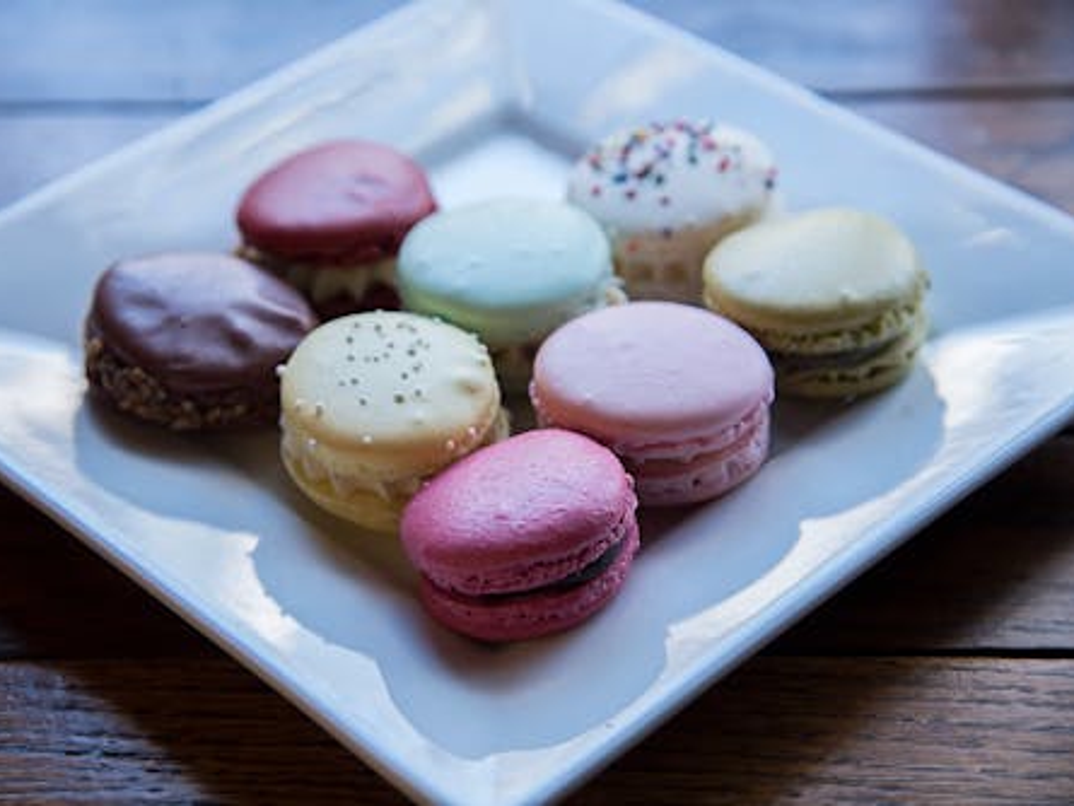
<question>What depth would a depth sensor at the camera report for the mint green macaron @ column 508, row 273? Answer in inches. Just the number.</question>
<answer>22.6</answer>
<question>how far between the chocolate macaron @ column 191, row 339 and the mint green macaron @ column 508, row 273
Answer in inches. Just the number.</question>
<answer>2.6</answer>
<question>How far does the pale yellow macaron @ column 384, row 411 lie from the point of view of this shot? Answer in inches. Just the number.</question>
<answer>21.2</answer>
